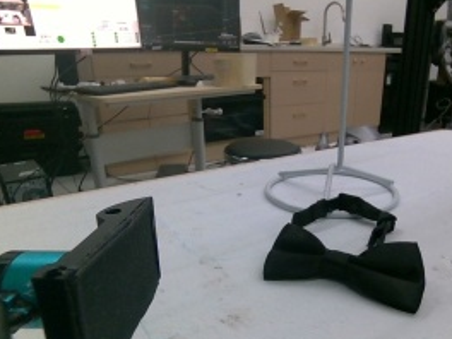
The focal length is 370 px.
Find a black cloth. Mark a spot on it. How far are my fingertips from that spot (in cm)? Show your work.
Where the fingertips would meet: pixel (302, 224), depth ~ 11.4 cm
Black cloth: pixel (382, 273), depth ~ 22.6 cm
Ahead = object depth - fingertip depth = 22.6 - 11.4 = 11.2 cm
Right of the fingertips ~ 5.8 cm
Down from the fingertips ~ 3.7 cm
Total distance = sqrt(ahead**2 + right**2 + down**2) = sqrt(11.2**2 + 5.8**2 + 3.7**2) = 13.1 cm
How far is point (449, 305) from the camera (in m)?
0.21
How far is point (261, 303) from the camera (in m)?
0.22
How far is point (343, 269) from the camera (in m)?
0.23
